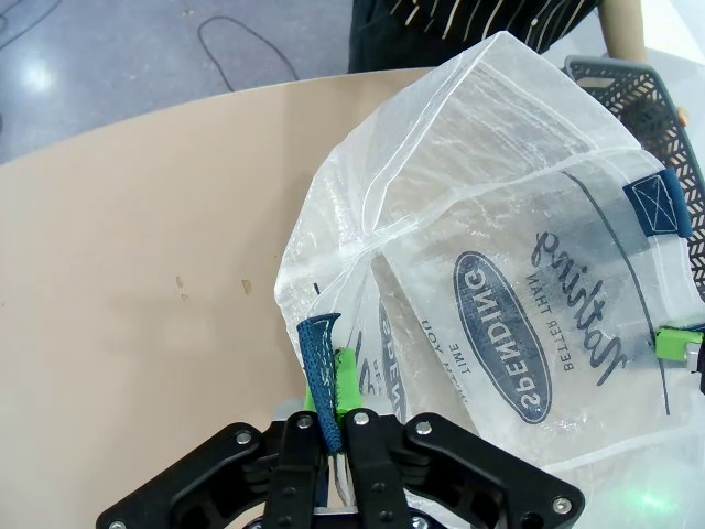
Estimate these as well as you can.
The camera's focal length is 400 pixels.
Given the point at <513, 504> and the point at <206, 112>, the farther one from the lens is the point at <206, 112>.
Seen from the camera, the point at <65, 487> lies at a depth of 262 mm.
The distance from the camera to the point at <308, 154> is 363 mm.
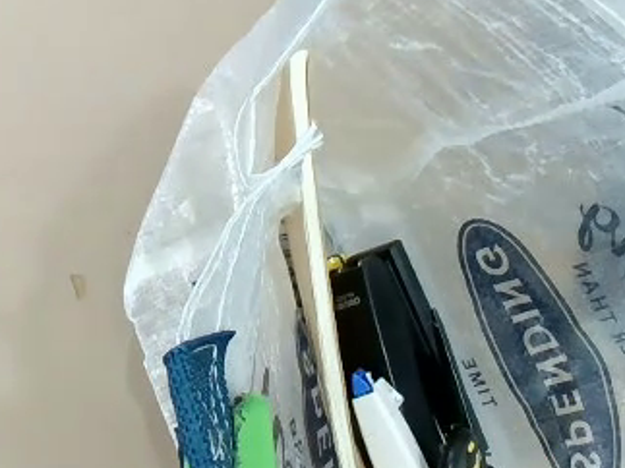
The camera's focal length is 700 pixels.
Seen from the camera, the point at <237, 2> lies at a depth of 381 mm.
The distance from the camera to the point at <49, 461> is 307 mm.
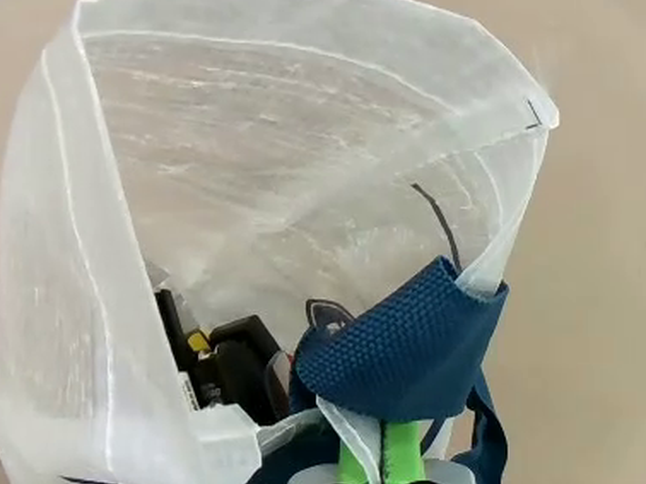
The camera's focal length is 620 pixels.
Seen from the camera, the point at <534, 59> lies at a depth of 466 mm.
The distance from the camera to the point at <19, 40> is 296 mm.
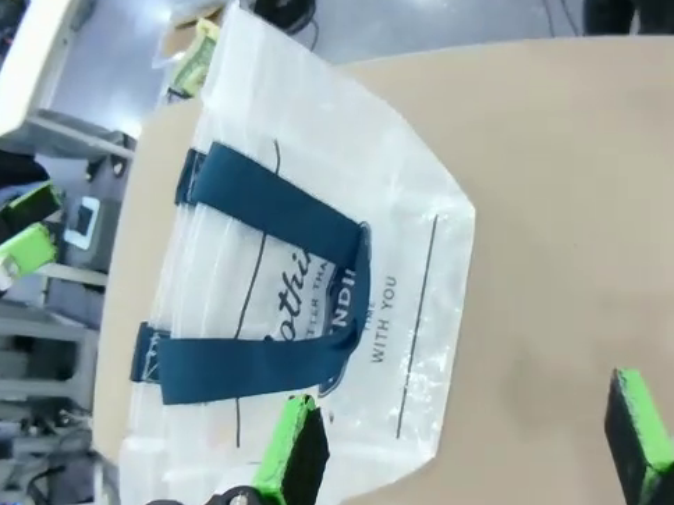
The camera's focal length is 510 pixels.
Seen from the camera, the point at <517, 130> lies at a depth of 472 mm.
The distance from the camera to the point at <591, 262> is 398 mm.
